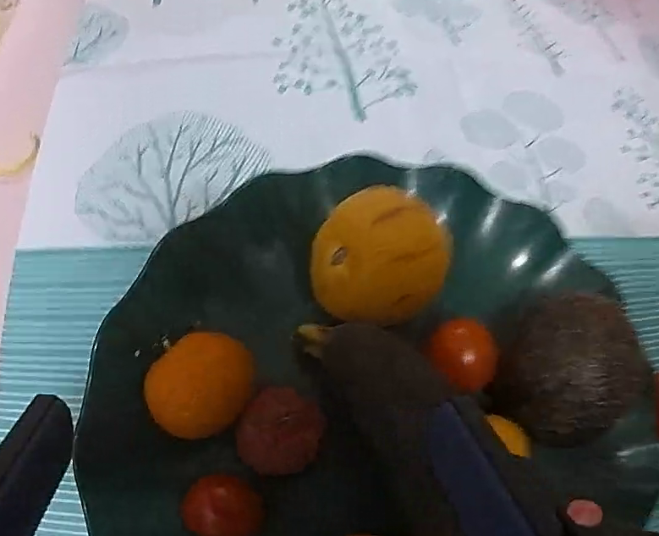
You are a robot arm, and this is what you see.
Q: Locate the tabletop with one point. It may not be in the frame, in which case answer "null".
A: <419, 47>
Q: Point <301, 215> and the dark red lychee-like fruit at <279, 430>: which is further from the camera? It may not be in the frame, in which case answer "null".
A: point <301, 215>
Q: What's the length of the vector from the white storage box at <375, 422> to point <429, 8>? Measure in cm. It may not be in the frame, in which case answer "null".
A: null
Q: How far does the camera sit from the dark green scalloped plate at <157, 284>? Measure in cm. It may not be in the frame, in which case answer "null".
A: approximately 19.3 cm
Q: i need the depth for the rough brown round fruit at <572, 368>
Measure in cm. It may not be in the frame, in which case answer "null".
A: approximately 16.5 cm
